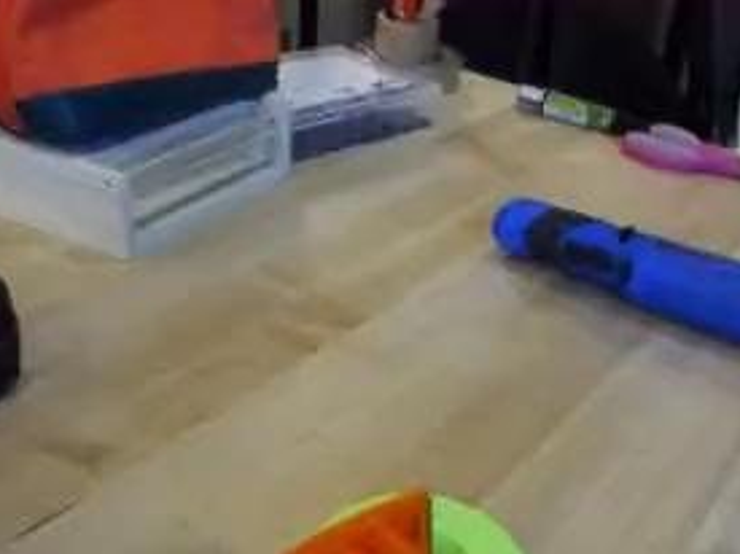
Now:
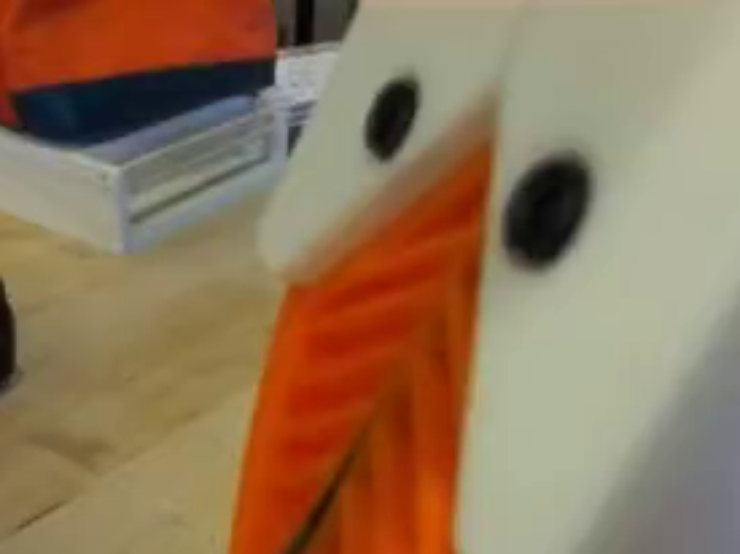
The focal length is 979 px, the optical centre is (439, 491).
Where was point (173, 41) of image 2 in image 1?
[176, 47]
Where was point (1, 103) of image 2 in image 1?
[6, 110]
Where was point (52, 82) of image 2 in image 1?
[56, 88]
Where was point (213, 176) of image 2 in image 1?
[217, 180]
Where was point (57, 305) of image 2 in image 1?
[62, 310]
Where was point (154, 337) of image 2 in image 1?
[159, 342]
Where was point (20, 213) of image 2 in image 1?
[25, 219]
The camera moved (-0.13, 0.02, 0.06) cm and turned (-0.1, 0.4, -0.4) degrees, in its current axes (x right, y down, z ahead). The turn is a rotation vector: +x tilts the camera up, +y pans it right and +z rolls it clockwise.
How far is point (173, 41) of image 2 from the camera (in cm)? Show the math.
Match in image 1: (176, 47)
Lens distortion: small
Without the rotation = (176, 47) rotated by (0.1, -0.4, 0.4) degrees = (172, 42)
Shift in x = 172 - 173 = -1 px, too small to triangulate
Estimated depth ≈ 61.7 cm
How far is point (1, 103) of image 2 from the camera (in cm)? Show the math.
Match in image 1: (6, 110)
Lens distortion: small
Without the rotation = (6, 110) rotated by (0.1, -0.4, 0.4) degrees = (0, 104)
Shift in x = 0 - 1 = -1 px, too small to triangulate
Estimated depth ≈ 56.4 cm
